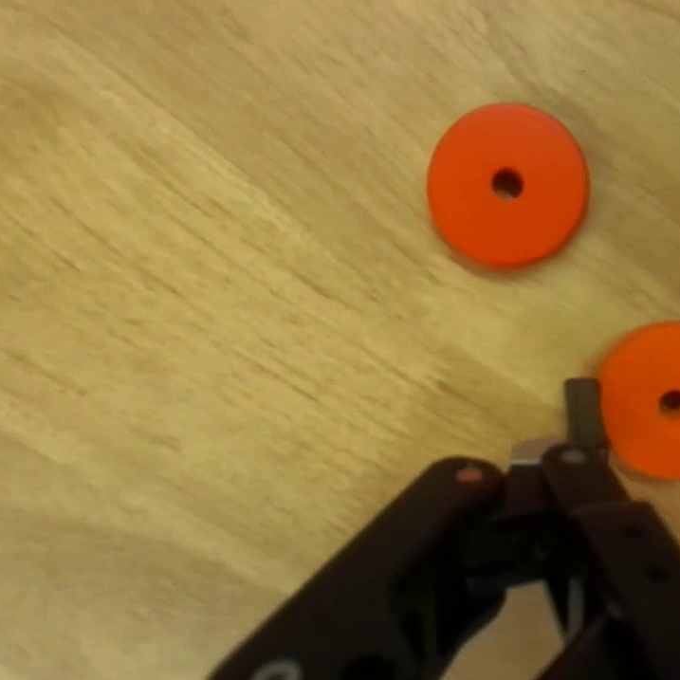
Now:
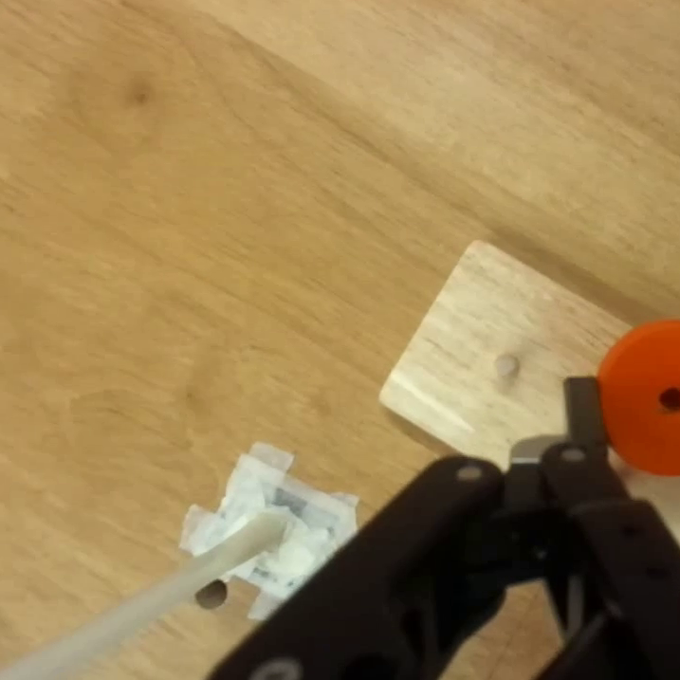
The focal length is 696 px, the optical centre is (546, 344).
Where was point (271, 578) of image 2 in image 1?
out of view
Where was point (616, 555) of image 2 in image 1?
on the gripper
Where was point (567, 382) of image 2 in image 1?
moved
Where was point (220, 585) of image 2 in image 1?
out of view
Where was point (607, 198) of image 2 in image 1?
out of view
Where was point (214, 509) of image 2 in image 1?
out of view
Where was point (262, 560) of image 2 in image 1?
out of view
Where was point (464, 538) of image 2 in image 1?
on the gripper
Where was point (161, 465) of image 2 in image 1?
out of view
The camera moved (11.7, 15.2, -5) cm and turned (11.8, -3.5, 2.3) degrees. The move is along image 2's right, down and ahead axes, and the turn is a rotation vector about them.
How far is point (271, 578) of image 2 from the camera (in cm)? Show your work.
Match in image 1: out of view, so can't triangulate
Depth by eye ≈ 19.7 cm
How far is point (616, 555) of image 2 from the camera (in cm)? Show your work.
Match in image 1: it moves with the camera, so can't triangulate
Depth by eye ≈ 9.2 cm
